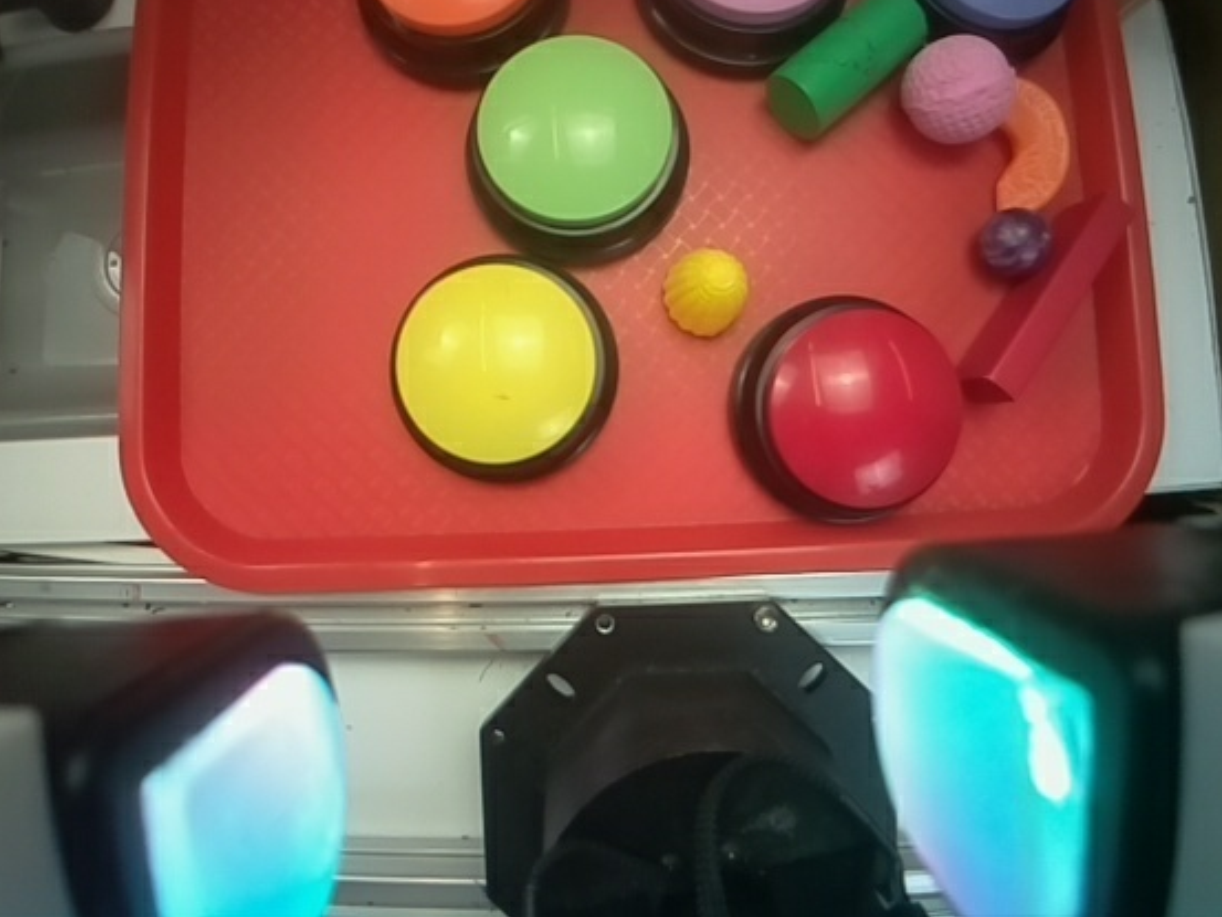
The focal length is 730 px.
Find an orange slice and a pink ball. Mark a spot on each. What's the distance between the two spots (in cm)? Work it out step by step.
Orange slice: pixel (1035, 140), depth ≈ 28.5 cm
Pink ball: pixel (957, 91), depth ≈ 26.2 cm
Difference across the image ≈ 4.4 cm
Depth difference = 28.5 - 26.2 = 2.3 cm
Distance = sqrt(difference across the image^2 + depth difference^2) = sqrt(4.4^2 + 2.3^2) = 5.0 cm
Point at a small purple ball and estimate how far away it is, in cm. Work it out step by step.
Location: (1013, 244)
Edge pixels: (997, 277), (1029, 214)
Size in the image = sqrt((1029 - 997)^2 + (277 - 214)^2) = 71 px
True size ≈ 2.6 cm
Distance = focal length * true size / size in the image = 730 * 2.6 / 71 = 26.7 cm
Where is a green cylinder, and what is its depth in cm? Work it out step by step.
Location: (845, 62)
Edge pixels: (778, 119), (920, 2)
Size in the image = sqrt((920 - 778)^2 + (119 - 2)^2) = 184 px
True size ≈ 6.8 cm
Distance = focal length * true size / size in the image = 730 * 6.8 / 184 = 27.0 cm
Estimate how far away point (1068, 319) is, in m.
0.27
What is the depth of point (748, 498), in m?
0.29
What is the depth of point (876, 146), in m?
0.30
